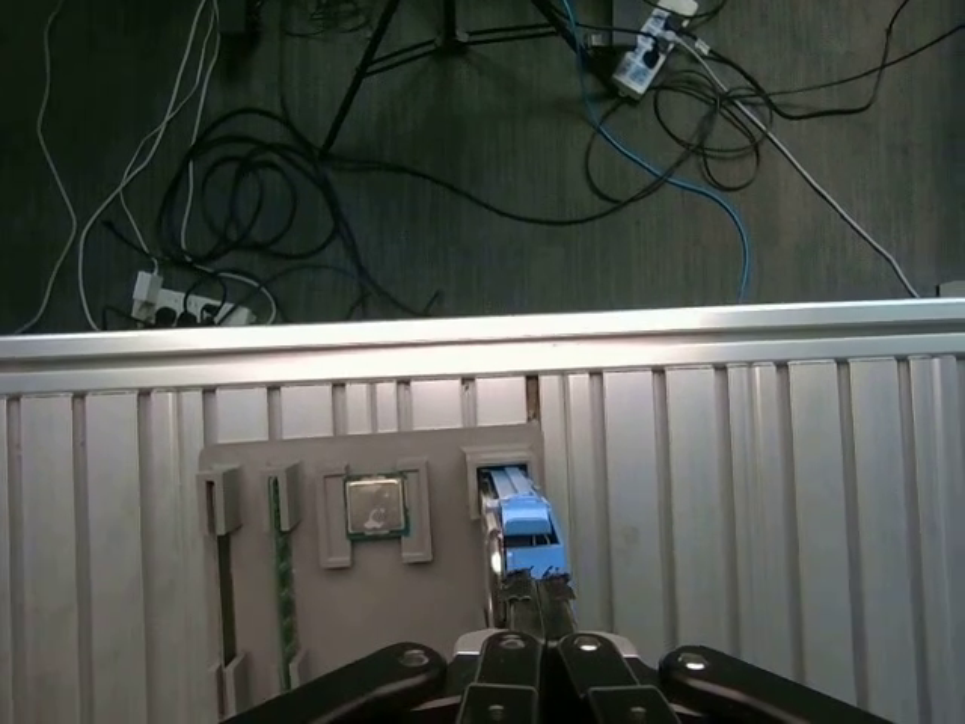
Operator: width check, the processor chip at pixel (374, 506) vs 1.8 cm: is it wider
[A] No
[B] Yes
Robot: B
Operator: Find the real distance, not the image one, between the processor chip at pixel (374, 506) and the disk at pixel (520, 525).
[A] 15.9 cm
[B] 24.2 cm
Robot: A
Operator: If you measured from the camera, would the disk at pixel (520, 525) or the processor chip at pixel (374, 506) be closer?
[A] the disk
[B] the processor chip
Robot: A
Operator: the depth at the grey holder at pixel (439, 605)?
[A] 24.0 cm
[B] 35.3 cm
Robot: B
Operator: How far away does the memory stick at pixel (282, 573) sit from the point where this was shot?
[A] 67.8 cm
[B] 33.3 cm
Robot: B
